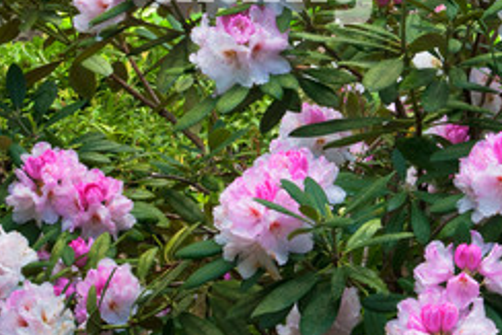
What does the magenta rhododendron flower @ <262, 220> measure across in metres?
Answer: 0.15
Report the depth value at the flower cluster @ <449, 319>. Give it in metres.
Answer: 1.72
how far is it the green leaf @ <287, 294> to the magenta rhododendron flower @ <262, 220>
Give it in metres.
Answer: 0.09
